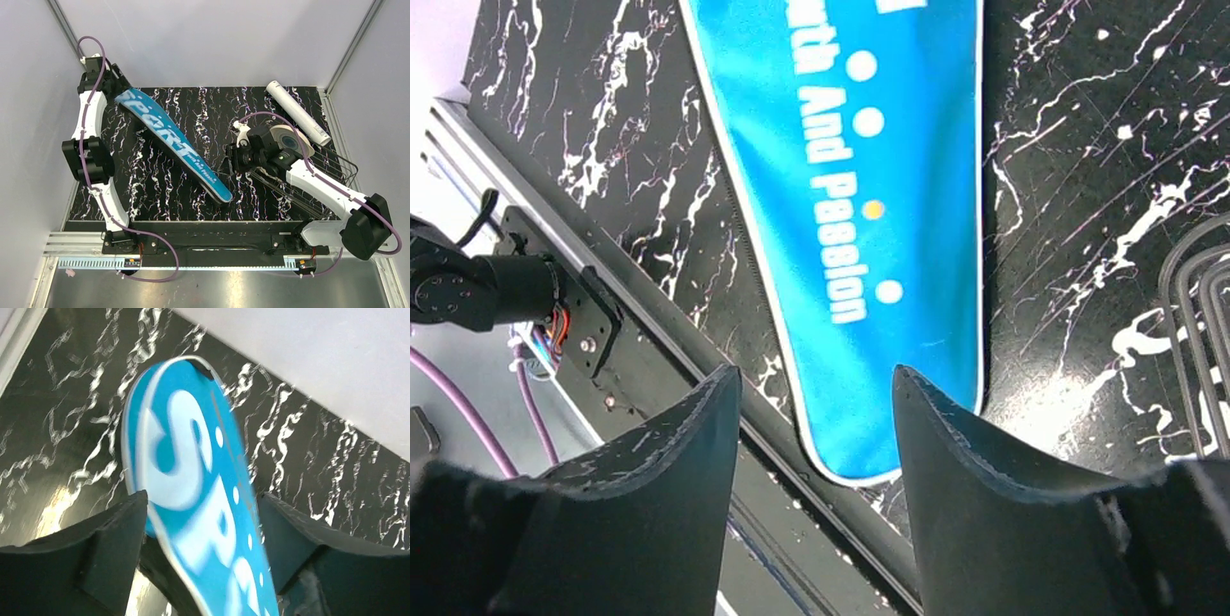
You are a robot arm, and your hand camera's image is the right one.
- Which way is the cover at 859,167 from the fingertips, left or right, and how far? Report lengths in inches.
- Right by 0.7 in.
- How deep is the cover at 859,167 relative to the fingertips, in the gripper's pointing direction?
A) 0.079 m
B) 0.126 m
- B
